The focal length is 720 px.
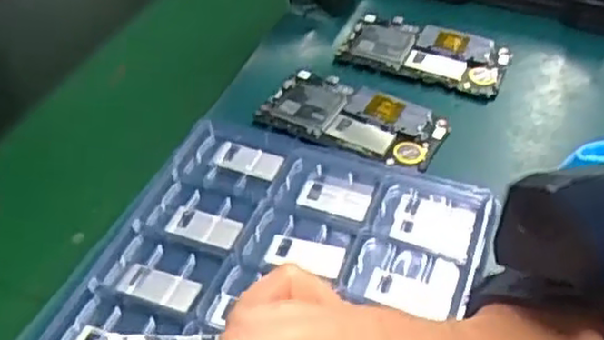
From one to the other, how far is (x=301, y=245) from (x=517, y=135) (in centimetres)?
20.4

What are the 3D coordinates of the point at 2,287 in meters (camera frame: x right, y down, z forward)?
(-0.177, 0.070, 0.425)

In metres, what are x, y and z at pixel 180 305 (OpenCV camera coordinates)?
(-0.066, 0.074, 0.392)

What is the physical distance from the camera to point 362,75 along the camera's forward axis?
1.784 feet

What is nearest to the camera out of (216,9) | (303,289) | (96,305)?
(303,289)

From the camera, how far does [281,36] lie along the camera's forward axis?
0.57 meters

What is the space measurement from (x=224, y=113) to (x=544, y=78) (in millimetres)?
246

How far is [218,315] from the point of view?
1.286 feet

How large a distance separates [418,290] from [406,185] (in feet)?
0.24

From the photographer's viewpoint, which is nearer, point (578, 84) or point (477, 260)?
point (477, 260)

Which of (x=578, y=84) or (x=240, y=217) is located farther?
(x=578, y=84)

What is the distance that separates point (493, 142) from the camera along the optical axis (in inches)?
20.87

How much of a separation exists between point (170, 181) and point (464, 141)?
8.46 inches

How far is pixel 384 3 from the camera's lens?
60.1 cm

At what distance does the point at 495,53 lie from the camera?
0.57 meters

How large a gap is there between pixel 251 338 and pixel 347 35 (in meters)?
0.42

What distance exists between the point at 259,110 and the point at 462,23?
0.19 meters

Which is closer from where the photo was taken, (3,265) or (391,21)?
(3,265)

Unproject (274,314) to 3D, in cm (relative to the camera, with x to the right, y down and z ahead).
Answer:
(-0.8, 4.1, 20.5)

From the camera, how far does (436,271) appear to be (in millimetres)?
409

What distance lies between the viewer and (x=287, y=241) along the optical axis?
0.43 meters

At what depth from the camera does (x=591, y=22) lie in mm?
579

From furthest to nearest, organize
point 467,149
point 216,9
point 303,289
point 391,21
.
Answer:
point 216,9, point 391,21, point 467,149, point 303,289
